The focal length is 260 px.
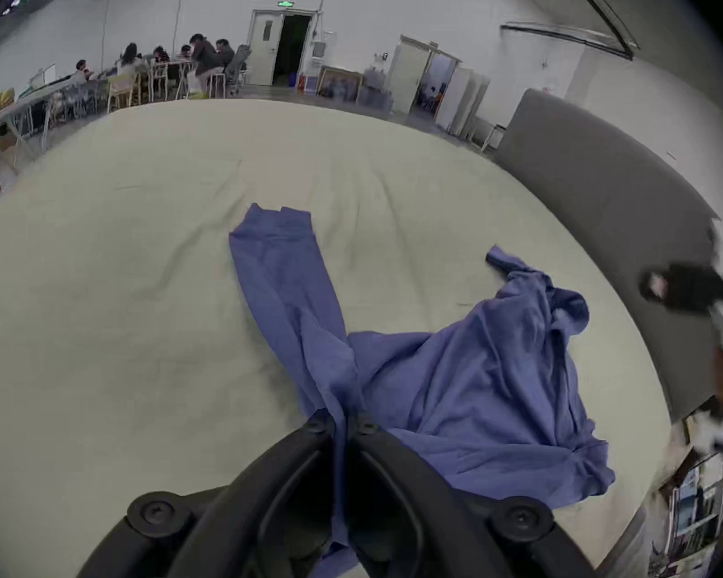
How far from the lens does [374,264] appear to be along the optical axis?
28.4cm

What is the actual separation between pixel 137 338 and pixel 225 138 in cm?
49.1

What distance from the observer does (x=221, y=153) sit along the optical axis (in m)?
0.390

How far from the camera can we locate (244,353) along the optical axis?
0.174 metres

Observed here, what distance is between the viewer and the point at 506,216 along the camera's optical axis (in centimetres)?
57.2

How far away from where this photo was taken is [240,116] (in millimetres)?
604

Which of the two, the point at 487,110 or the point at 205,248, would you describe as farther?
the point at 487,110

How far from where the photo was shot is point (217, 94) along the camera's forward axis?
3212 mm

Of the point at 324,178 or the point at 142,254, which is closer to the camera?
the point at 142,254

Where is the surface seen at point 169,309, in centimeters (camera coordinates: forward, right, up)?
(17.4, -16.0, -1.5)

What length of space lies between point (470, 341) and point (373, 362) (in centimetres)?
12.5

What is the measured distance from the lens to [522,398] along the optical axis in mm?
151

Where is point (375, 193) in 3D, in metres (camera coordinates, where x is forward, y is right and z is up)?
(0.414, 0.026, 0.161)

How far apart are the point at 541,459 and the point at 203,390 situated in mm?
238

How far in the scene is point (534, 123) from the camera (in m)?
0.900

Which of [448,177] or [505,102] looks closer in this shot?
[448,177]

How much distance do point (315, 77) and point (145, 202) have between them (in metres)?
6.736

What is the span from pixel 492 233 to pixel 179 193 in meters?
0.539

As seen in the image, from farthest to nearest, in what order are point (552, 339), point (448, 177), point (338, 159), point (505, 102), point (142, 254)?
point (505, 102) → point (448, 177) → point (338, 159) → point (552, 339) → point (142, 254)

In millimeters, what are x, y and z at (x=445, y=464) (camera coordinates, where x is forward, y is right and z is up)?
(116, 49, -96)

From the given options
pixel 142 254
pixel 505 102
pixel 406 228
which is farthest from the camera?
pixel 505 102

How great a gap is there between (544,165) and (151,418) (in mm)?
1409

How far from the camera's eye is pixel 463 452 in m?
0.121
